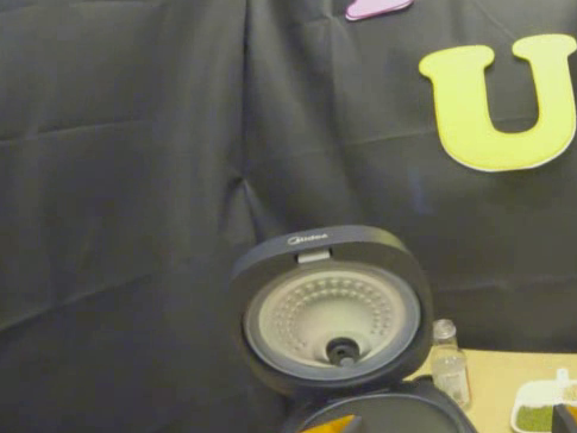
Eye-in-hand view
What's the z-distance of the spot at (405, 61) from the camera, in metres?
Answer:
0.775 metres
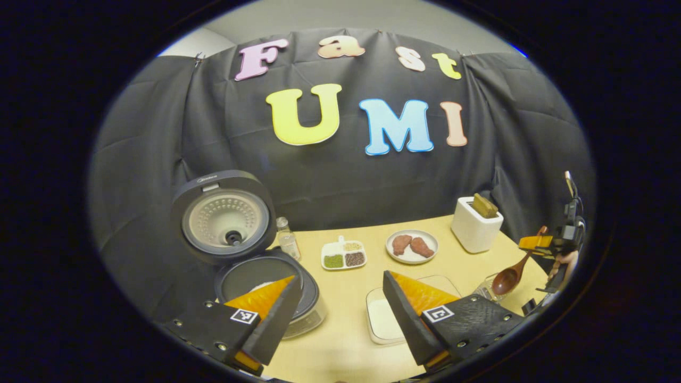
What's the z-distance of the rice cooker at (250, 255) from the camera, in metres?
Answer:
0.392 metres
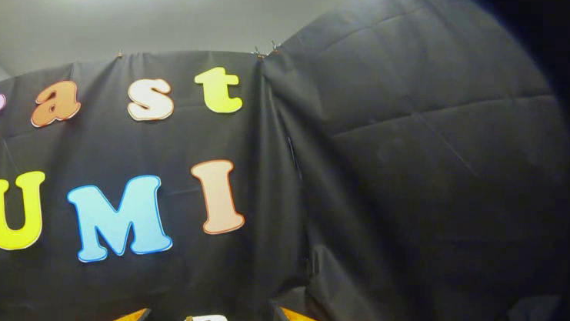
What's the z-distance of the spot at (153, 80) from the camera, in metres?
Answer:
0.964 metres
